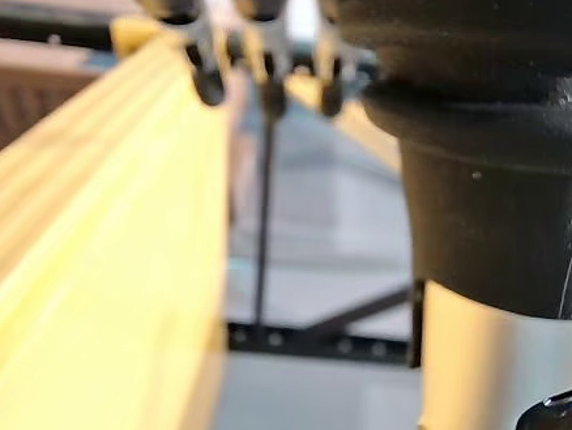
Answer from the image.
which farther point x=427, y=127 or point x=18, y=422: Point x=18, y=422
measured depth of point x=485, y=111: 6.1 cm
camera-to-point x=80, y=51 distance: 33.5 cm
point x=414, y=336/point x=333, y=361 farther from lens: Point x=333, y=361
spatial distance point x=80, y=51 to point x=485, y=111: 36.7 cm
